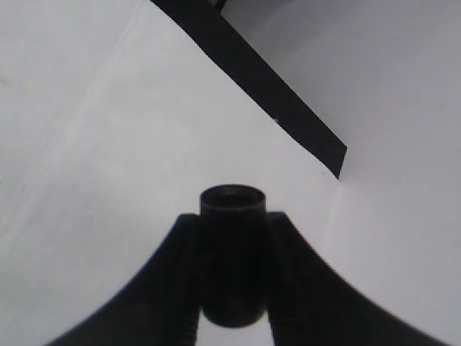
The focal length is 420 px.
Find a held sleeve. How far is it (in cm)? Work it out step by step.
Position in the image: (232, 266)
Edges: (233, 185), (233, 328)
Apparent span = 328 - 185 = 143 px
True span ≈ 3.8 cm
Distance from the camera = focal length · true span / apparent span = 420 · 3.8 / 143 = 11.2 cm
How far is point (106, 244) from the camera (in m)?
0.38
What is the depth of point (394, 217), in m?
0.54
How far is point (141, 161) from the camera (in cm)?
41.5
